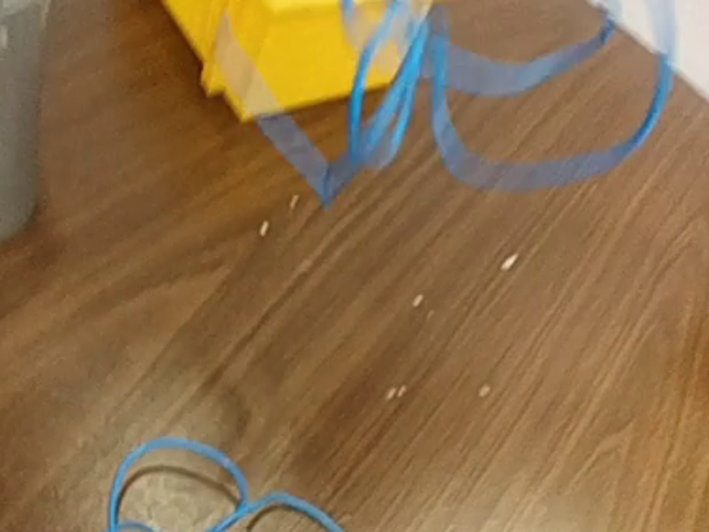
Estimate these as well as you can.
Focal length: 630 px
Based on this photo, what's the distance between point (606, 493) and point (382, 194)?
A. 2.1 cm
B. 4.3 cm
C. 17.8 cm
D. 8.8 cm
C.
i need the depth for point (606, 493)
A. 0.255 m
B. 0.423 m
A.
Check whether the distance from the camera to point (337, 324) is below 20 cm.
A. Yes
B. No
B.
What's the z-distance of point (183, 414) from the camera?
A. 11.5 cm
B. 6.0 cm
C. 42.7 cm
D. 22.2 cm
D.
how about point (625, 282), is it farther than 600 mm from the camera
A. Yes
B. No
B.
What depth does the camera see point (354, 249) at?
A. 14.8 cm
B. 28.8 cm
B.
